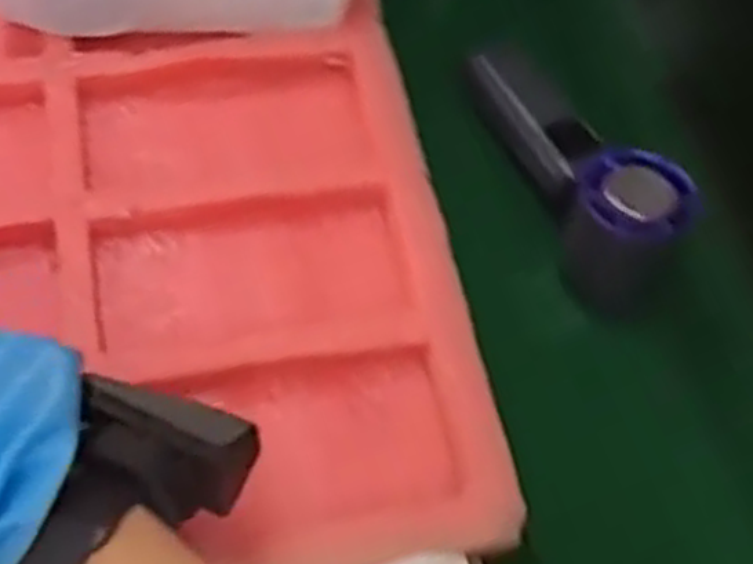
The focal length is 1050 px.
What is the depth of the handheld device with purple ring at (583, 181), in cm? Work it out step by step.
Edge pixels: (466, 66), (691, 228)
Physical size ≈ 13.9 cm
Size in pixels = √((691 - 466)² + (228 - 66)²) = 277 px
Depth = focal length × physical size / size in pixels = 1050 × 13.9 / 277 = 52.7 cm
